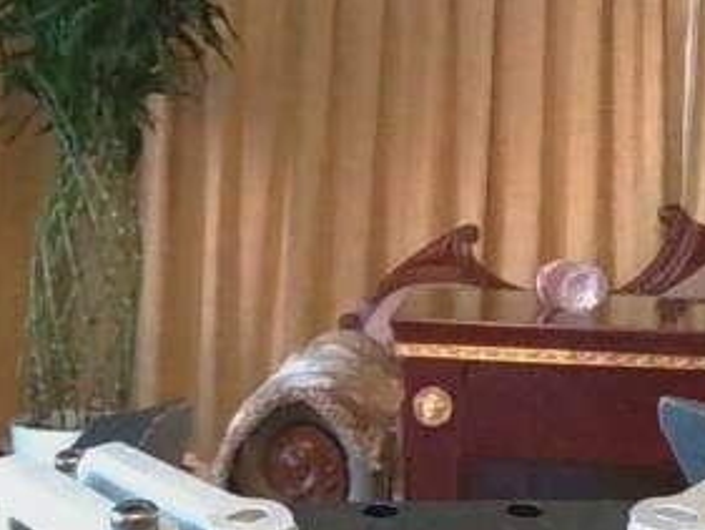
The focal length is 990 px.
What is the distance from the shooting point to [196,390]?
10.538ft

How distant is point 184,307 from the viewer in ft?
10.864

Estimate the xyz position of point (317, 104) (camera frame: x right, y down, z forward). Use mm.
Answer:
(-114, -534, 3243)

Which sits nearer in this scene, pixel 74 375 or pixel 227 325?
pixel 74 375

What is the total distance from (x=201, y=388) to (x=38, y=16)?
1302mm

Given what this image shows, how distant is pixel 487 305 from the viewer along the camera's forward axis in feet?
4.212

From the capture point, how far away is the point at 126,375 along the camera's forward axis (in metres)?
2.739

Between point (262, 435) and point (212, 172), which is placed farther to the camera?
point (212, 172)

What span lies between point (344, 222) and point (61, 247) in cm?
97.4

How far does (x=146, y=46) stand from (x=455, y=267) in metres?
1.017

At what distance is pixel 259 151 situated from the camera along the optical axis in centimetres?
326.8

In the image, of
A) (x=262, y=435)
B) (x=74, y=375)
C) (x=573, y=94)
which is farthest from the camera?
(x=573, y=94)

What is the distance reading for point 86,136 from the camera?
260.9 centimetres

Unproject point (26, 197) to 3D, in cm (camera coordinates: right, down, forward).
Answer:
(-110.8, -23.5, 338.3)

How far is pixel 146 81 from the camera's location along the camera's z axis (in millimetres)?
2642

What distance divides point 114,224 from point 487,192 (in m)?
1.213

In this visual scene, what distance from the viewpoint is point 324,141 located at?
10.654 feet

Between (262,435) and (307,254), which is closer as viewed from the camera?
(262,435)

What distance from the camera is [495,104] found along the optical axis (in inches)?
125.51

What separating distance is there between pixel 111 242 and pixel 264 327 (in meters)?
0.758

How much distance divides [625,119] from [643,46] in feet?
0.803

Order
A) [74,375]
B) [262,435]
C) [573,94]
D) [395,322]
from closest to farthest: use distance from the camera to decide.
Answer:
[395,322], [262,435], [74,375], [573,94]

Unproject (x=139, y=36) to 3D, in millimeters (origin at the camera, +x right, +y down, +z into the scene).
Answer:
(-564, -608, 2596)
